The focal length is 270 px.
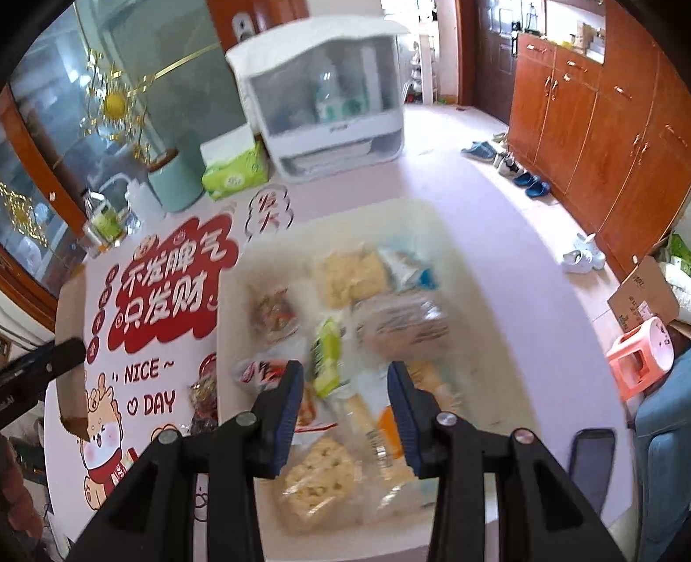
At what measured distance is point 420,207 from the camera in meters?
0.288

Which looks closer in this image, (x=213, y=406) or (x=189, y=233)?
(x=213, y=406)

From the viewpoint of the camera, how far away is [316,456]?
0.199 meters

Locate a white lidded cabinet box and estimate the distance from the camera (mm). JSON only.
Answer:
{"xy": [326, 105], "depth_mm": 379}

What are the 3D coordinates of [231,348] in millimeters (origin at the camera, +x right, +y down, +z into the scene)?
(-110, 63, 235)

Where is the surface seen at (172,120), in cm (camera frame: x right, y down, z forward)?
(-40.9, -39.1, 45.6)

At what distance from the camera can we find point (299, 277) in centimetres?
34.2

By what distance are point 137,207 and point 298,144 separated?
0.440 metres

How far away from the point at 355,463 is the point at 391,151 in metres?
0.501

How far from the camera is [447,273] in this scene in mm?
270

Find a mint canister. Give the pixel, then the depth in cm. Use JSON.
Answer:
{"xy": [174, 181], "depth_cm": 47.5}

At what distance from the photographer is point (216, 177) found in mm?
478

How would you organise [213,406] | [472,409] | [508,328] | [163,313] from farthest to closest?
[163,313], [508,328], [213,406], [472,409]

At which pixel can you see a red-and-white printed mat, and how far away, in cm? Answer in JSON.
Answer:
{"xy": [169, 294], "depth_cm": 38.8}

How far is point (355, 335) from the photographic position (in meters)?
0.254

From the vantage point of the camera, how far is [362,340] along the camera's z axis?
22.7cm

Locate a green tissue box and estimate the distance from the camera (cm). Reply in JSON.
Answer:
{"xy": [234, 172], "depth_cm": 47.9}

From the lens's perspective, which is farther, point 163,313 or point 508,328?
point 163,313

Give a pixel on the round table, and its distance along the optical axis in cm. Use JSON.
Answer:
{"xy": [541, 311], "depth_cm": 27.3}

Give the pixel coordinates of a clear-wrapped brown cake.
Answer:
(403, 324)

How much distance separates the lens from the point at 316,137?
40.2cm

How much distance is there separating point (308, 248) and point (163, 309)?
0.282 metres

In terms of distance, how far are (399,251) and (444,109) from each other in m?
2.850
